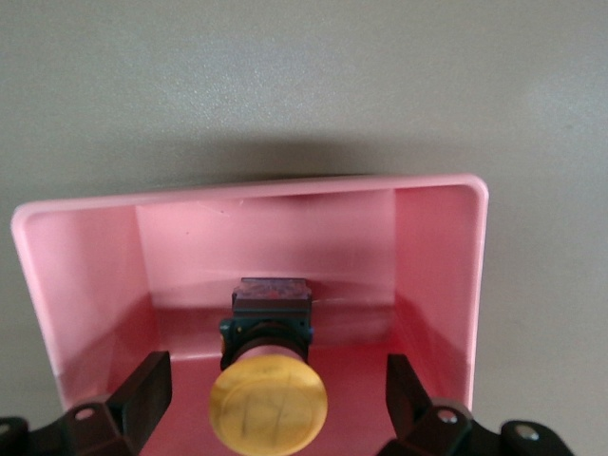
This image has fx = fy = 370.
Q1. Would cropping away the right half of this picture keep the part of the pink bin @ [437, 275] in view?
A1. no

Q2. Is the pink bin @ [437, 275] more or less of a hazard to an arm working on the left side of the view than to one on the right?
A2. less

